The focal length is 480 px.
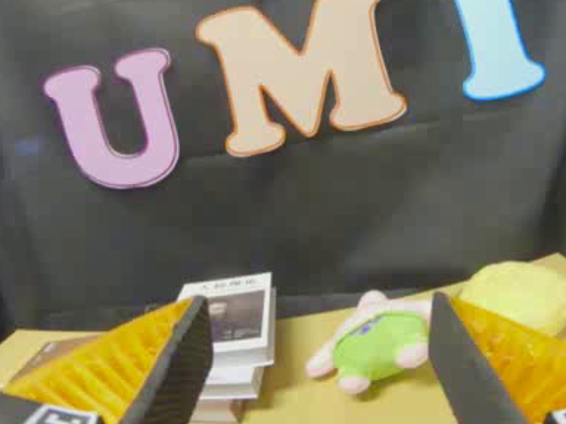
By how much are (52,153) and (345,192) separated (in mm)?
653

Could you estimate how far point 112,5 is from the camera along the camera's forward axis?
87.7 centimetres

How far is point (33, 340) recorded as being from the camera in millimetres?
976

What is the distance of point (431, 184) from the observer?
901 mm

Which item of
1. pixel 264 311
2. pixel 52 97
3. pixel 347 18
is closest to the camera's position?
pixel 264 311

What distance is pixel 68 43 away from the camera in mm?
918

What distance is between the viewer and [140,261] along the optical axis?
105.5cm

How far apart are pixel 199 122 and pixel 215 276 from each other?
0.377 metres

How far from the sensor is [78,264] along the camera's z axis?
107.0cm

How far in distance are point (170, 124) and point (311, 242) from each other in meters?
0.396

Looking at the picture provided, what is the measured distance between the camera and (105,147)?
3.235ft

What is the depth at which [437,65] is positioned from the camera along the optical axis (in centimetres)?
83.0

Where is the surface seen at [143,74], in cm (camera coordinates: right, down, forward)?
(-29.1, -31.0, 92.3)

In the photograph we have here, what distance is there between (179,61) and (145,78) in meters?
0.086

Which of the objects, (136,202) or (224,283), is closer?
(224,283)

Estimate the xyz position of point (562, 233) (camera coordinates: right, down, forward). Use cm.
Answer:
(55.3, 7.4, 86.2)

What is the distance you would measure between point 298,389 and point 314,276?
38.4 centimetres

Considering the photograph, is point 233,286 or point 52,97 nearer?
point 233,286

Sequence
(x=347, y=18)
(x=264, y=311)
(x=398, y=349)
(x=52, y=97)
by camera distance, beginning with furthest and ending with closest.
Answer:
(x=52, y=97)
(x=347, y=18)
(x=264, y=311)
(x=398, y=349)

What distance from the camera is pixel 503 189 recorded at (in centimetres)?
85.7

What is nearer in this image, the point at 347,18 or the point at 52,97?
the point at 347,18

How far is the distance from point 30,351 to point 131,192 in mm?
479

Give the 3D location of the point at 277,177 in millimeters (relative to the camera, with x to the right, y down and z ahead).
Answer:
(-11, -78, 957)
